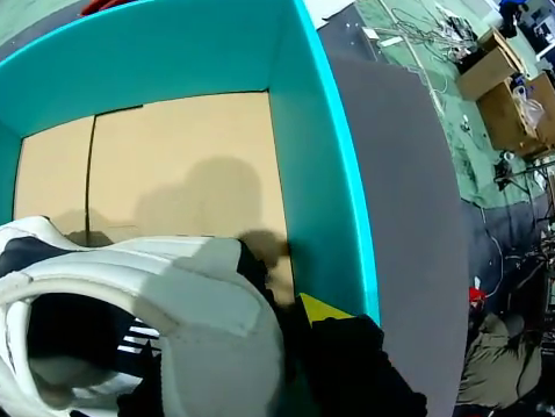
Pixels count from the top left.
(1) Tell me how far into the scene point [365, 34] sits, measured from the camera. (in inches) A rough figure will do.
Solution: roughly 52 in
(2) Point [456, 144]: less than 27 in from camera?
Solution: no
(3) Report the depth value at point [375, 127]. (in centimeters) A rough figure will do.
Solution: roughly 29 cm
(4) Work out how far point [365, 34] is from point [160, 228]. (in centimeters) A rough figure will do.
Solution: roughly 181 cm
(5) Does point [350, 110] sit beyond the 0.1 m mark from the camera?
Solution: yes
